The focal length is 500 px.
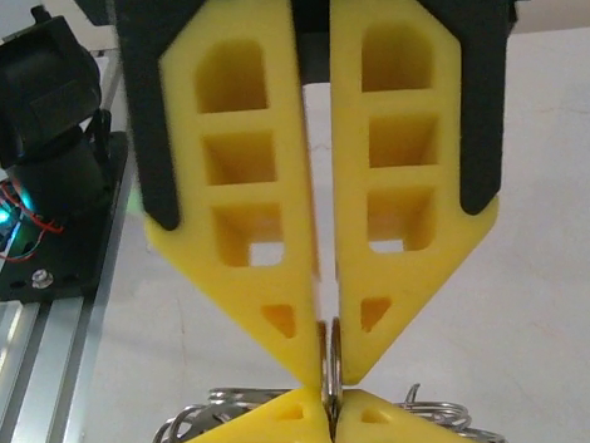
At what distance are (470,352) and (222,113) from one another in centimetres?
26.6

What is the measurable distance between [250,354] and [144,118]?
9.84 inches

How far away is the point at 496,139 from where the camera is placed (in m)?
0.074

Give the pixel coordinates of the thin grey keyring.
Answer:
(334, 344)

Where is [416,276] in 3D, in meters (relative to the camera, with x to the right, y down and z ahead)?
(0.019, 0.009, 0.077)

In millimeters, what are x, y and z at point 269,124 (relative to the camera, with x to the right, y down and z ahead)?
(-4, -15, 75)

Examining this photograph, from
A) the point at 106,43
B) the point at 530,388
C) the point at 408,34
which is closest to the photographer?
the point at 408,34

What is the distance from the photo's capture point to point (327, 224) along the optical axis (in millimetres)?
386

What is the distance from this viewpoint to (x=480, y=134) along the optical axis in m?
0.074

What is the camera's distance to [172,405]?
28.6 cm

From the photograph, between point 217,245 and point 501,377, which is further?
point 501,377

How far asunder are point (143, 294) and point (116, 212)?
9.9 centimetres

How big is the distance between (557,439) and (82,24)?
661 millimetres

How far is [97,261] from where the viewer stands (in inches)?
14.40

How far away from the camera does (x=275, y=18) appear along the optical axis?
0.243 feet

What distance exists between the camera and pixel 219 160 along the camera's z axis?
3.23 inches

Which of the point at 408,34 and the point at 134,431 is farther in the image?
the point at 134,431

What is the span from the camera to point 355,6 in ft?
0.241
